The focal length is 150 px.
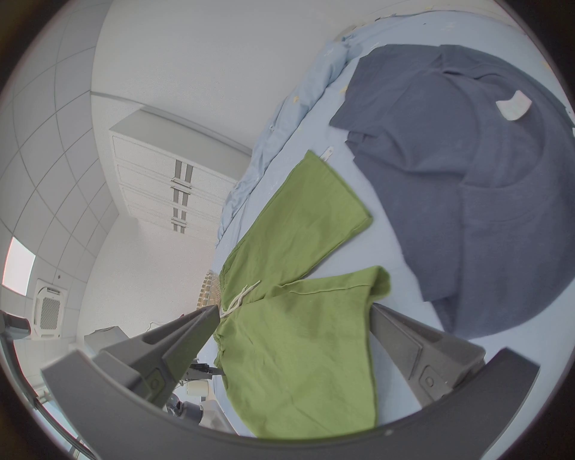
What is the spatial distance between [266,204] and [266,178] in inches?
8.57

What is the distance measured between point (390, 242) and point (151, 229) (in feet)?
10.212

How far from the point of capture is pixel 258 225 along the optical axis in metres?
0.382

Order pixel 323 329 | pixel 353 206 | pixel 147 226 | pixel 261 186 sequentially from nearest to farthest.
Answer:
pixel 323 329 < pixel 353 206 < pixel 261 186 < pixel 147 226

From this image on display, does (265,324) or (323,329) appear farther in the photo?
(265,324)

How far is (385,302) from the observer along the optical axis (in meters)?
0.110

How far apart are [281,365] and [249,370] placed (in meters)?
0.123

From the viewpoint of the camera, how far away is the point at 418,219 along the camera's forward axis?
0.102 m

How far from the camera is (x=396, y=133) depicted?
0.134 metres

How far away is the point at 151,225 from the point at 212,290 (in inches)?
100.22

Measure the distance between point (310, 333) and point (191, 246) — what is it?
2.931m

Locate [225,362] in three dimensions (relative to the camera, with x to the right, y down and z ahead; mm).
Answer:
(-158, 339, 309)

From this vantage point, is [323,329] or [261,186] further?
[261,186]

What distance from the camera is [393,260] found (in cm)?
11.7

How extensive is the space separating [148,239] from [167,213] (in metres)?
0.871

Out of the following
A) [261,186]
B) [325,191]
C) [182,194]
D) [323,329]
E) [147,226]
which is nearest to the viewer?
[323,329]

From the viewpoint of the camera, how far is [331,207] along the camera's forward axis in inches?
8.14

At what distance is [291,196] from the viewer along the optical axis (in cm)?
32.8

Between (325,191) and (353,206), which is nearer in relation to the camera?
(353,206)

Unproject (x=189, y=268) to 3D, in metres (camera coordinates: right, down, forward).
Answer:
(-1.801, 0.703, 2.562)

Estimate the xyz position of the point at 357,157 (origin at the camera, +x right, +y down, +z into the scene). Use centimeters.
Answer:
(10.0, -10.3, 19.6)

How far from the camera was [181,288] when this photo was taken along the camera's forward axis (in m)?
2.499

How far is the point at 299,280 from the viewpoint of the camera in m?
0.189
